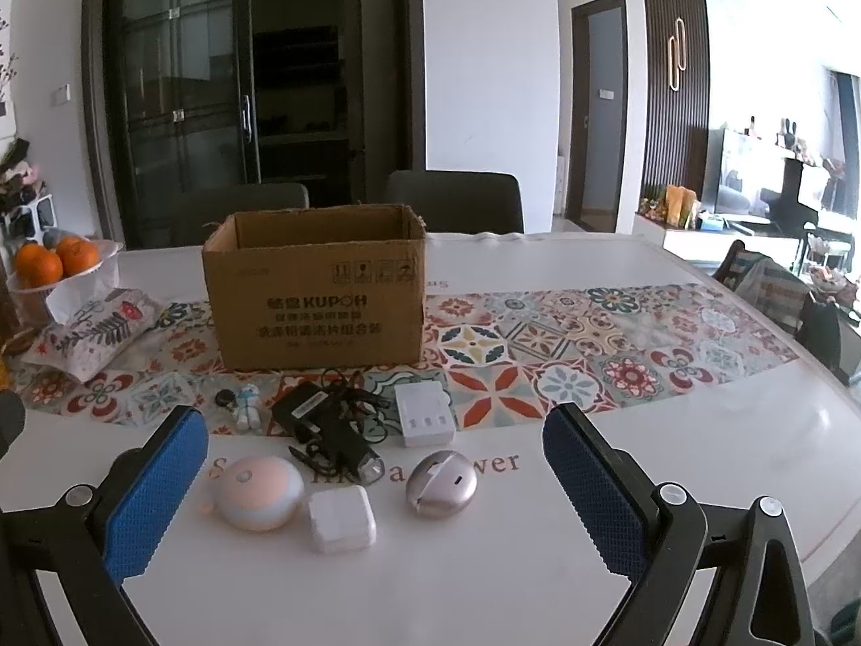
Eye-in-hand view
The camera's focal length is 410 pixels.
Input: If objects were handed over in order from the top of the image to the bottom, which of the white square charger or the white power block at pixel (424, 414) would be handed over first?
Output: The white power block
Input: Is the white square charger less likely than the open cardboard box at pixel (314, 291) to fit entirely within the robot hand?
Output: No
Input: Would it be incorrect to say the white square charger sits farther from the lens than the white power block at pixel (424, 414)?
Output: Yes
Input: False or true: the white square charger is not smaller than the open cardboard box at pixel (314, 291) in real life?
Output: False
